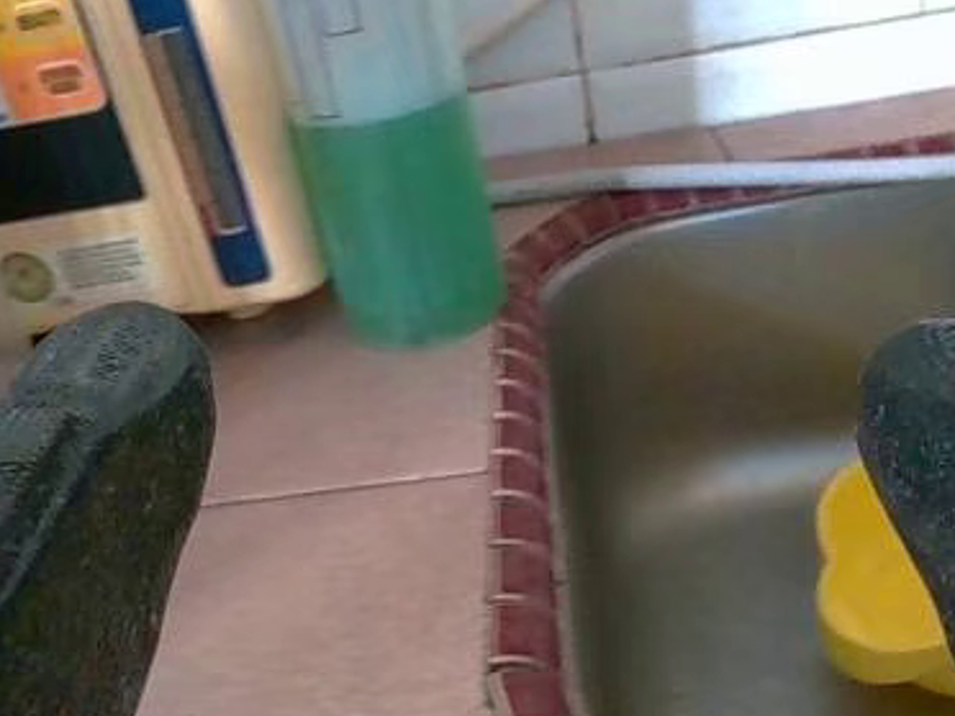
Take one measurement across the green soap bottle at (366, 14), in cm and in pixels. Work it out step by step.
Actual size ≈ 5.5 cm
Opposite edges: (275, 31), (449, 0)
Apparent size = √((449 - 275)² + (31 - 0)²) = 177 px
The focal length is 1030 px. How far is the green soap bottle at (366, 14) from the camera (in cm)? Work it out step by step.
Depth = focal length × actual size / apparent size = 1030 × 5.5 / 177 = 32.0 cm
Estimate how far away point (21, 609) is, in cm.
6.3
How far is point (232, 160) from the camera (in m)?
0.336
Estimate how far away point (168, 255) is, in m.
0.351
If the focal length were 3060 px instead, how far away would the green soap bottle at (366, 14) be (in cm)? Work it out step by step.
Depth = focal length × actual size / apparent size = 3060 × 5.5 / 177 = 95.1 cm
